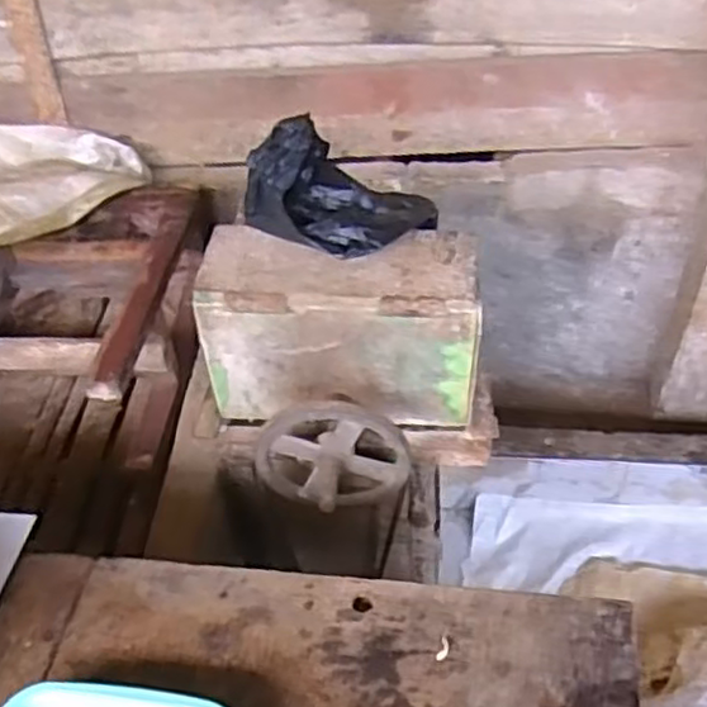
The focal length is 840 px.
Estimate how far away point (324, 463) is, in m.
1.028
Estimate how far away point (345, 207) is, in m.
1.017
